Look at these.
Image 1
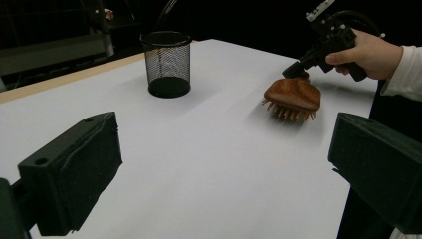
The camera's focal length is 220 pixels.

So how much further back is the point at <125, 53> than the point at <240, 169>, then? 910 millimetres
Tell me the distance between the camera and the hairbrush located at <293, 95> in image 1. 335 millimetres
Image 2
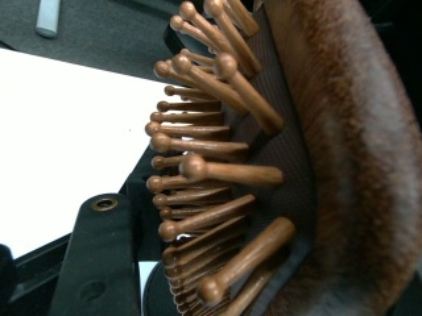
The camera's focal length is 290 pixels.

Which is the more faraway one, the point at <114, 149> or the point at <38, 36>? the point at <38, 36>
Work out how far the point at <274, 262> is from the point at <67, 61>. 1307 millimetres
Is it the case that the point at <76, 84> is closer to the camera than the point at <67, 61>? yes
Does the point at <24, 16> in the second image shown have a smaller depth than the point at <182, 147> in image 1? no
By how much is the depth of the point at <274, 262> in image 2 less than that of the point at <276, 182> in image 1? 186 millimetres
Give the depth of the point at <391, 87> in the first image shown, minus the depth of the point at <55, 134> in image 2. 152 millimetres
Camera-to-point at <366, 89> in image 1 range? 477 millimetres
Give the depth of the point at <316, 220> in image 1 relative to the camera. 214 millimetres
